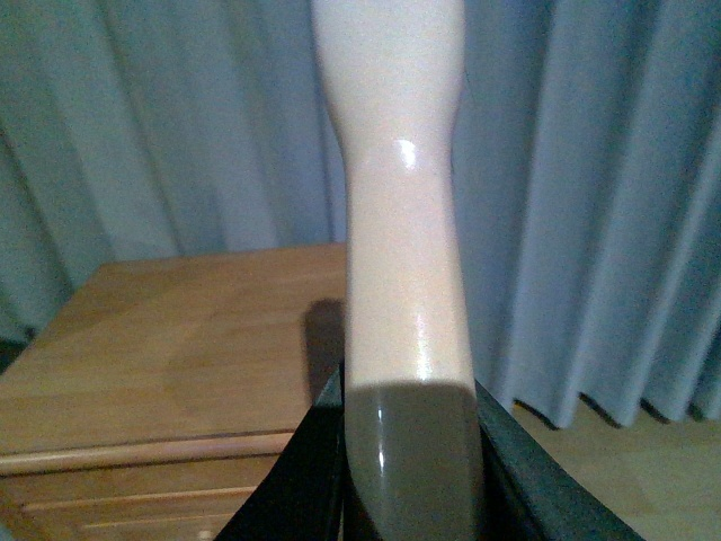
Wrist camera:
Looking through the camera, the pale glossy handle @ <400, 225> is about 86 millimeters away.
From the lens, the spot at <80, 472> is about 448 millimeters away.
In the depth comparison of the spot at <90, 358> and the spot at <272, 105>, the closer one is the spot at <90, 358>.
